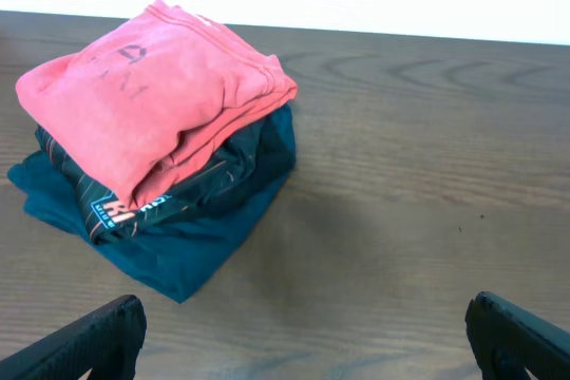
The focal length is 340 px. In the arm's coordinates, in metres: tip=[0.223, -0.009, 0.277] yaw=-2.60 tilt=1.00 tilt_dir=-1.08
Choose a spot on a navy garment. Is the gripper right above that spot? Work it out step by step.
Navy garment: at (172, 257)
Where the gripper would land: (283, 372)
Error right in the image ≈ -0.113 m
Error up in the image ≈ 0.096 m
Image right, in the arm's axes = (cos(yaw), sin(yaw)) = (cos(-2.60), sin(-2.60)) = (-0.857, -0.516)
Image up, in the arm's axes = (-sin(yaw), cos(yaw)) = (0.516, -0.857)
Move = error right · image right + error up · image up = -0.113 · (-0.857, -0.516) + 0.096 · (0.516, -0.857) = (0.146, -0.024) m
New position = tip + move = (0.223, -0.009) + (0.146, -0.024) = (0.369, -0.033) m
Length of the move = √(0.146² + (-0.024)²) = 0.148 m
Lined up (within 0.02 m)? 0.148 ≥ 0.02, so no
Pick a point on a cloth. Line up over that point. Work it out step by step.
Cloth: at (170, 74)
Where the gripper would land: (283, 372)
Error right in the image ≈ -0.119 m
Error up in the image ≈ 0.240 m
Image right, in the arm's axes = (cos(yaw), sin(yaw)) = (cos(-2.60), sin(-2.60)) = (-0.857, -0.516)
Image up, in the arm's axes = (-sin(yaw), cos(yaw)) = (0.516, -0.857)
Move = error right · image right + error up · image up = -0.119 · (-0.857, -0.516) + 0.240 · (0.516, -0.857) = (0.226, -0.144) m
New position = tip + move = (0.223, -0.009) + (0.226, -0.144) = (0.449, -0.153) m
Length of the move = √(0.226² + (-0.144)²) = 0.268 m
Lined up before moving (within 0.02 m)? 0.268 ≥ 0.02, so no
